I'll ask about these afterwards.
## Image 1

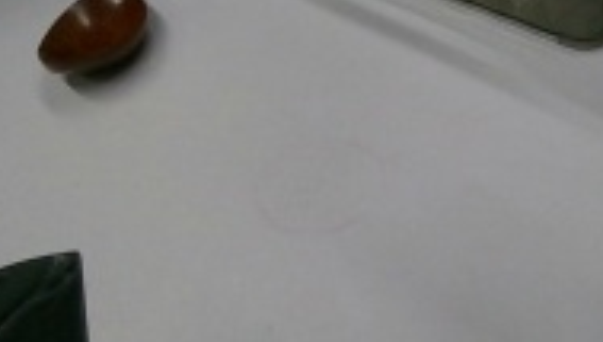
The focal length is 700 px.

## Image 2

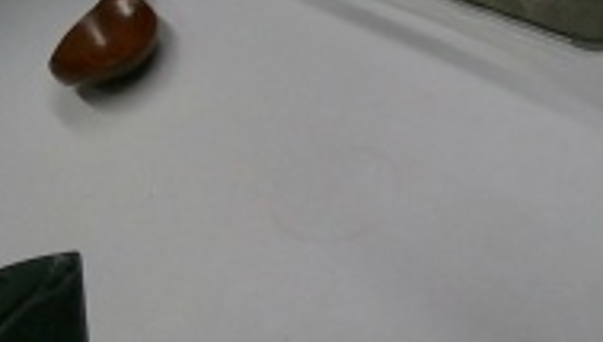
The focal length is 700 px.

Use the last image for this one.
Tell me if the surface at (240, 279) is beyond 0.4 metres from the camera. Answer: Nope.
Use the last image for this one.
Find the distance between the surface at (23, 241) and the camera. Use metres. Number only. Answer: 0.221
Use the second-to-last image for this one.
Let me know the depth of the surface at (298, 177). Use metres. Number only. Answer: 0.212
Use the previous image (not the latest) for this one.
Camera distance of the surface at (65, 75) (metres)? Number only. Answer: 0.281
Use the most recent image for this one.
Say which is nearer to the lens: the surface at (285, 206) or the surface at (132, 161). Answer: surface at (285, 206)
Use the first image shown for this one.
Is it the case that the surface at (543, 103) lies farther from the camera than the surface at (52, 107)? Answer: Nope.
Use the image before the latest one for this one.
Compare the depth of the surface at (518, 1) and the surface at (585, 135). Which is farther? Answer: surface at (518, 1)
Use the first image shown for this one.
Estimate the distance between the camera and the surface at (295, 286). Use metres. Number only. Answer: 0.183
